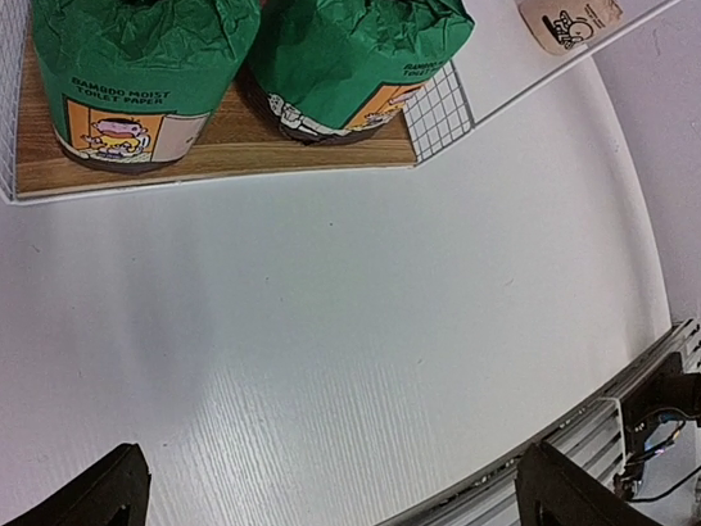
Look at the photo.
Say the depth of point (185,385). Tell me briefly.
The estimated depth of point (185,385) from the camera is 242 mm.
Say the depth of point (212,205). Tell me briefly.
The estimated depth of point (212,205) from the camera is 270 mm.
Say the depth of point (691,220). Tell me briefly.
The estimated depth of point (691,220) from the camera is 541 mm.
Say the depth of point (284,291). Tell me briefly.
The estimated depth of point (284,291) from the camera is 282 mm.
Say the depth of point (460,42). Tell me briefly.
The estimated depth of point (460,42) from the camera is 229 mm.
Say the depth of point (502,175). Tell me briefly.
The estimated depth of point (502,175) from the camera is 407 mm.
